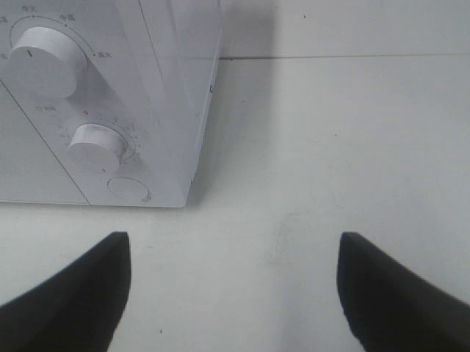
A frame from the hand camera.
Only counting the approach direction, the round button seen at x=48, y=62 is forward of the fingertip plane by 10 centimetres.
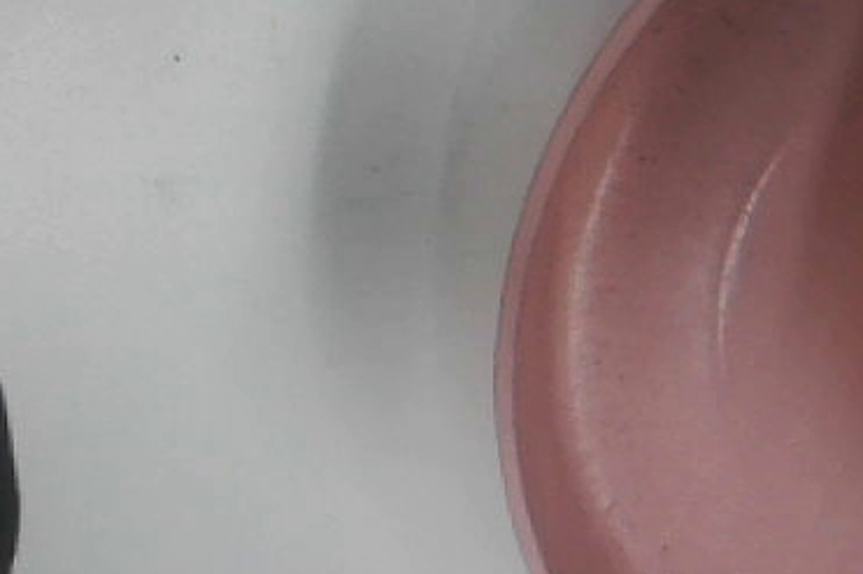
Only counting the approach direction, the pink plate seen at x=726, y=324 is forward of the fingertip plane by 9 centimetres.
